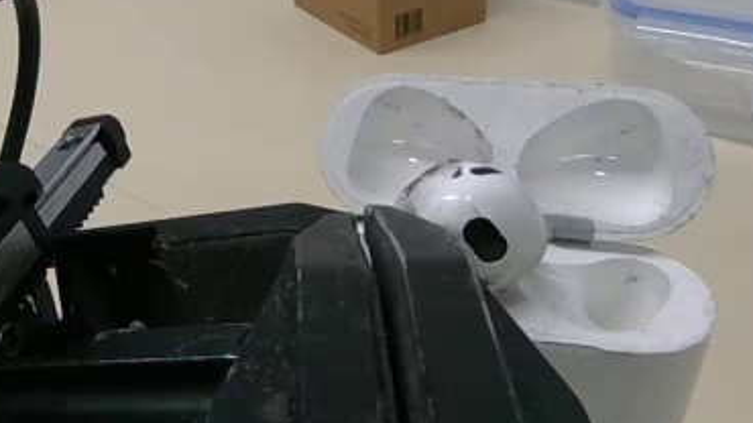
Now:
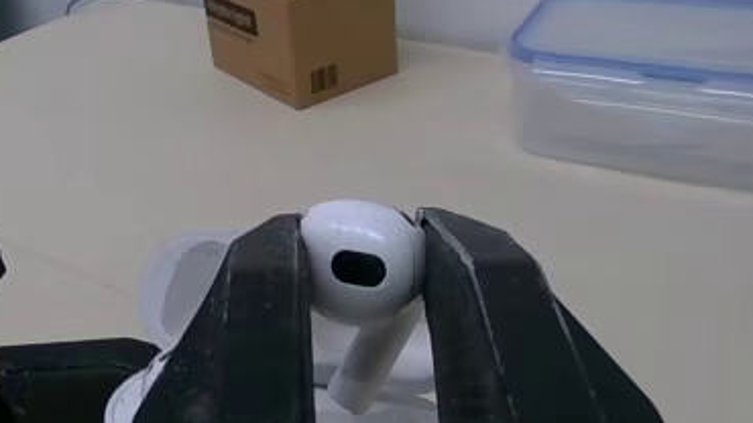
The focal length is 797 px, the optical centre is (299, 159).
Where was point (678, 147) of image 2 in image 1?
out of view
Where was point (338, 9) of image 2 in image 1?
out of view
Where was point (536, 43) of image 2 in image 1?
out of view
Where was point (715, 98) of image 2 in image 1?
out of view
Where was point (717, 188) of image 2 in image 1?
out of view
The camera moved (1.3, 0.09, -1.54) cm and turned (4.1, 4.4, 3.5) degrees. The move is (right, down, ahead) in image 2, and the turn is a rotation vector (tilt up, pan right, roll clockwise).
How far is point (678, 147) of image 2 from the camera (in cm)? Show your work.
Match in image 1: out of view, so can't triangulate
Estimated depth ~ 50.5 cm
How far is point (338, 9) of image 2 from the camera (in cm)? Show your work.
Match in image 1: out of view, so can't triangulate
Estimated depth ~ 65.7 cm
